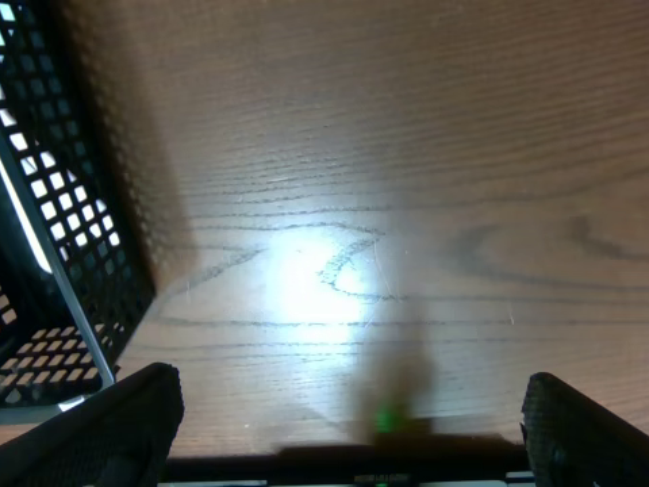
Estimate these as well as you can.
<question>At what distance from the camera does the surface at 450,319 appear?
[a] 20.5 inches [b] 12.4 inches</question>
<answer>[b] 12.4 inches</answer>
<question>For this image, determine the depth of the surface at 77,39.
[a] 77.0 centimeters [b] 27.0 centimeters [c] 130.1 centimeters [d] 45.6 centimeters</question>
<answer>[b] 27.0 centimeters</answer>
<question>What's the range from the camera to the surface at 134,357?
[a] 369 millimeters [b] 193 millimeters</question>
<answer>[a] 369 millimeters</answer>
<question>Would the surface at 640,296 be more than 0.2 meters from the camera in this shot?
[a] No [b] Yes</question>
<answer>[b] Yes</answer>
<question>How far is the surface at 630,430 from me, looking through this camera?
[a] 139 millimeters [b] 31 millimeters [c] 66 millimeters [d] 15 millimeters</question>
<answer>[c] 66 millimeters</answer>
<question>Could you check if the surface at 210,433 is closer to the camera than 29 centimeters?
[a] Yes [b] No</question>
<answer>[b] No</answer>
